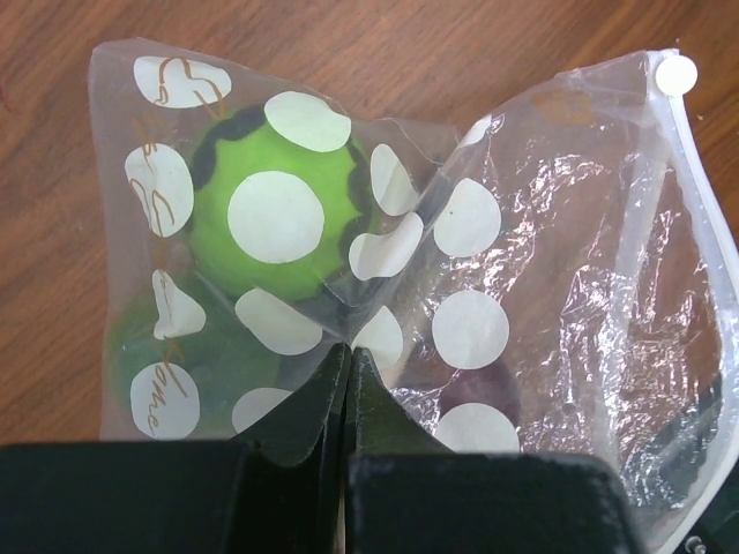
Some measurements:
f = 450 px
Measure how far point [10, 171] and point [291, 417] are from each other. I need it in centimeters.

around 20.7 cm

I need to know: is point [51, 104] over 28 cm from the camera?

nope

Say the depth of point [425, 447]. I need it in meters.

around 0.075 m

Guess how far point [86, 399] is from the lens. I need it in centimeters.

around 23.2 cm

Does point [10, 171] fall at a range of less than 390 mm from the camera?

yep

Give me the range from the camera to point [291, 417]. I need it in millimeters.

around 87 mm

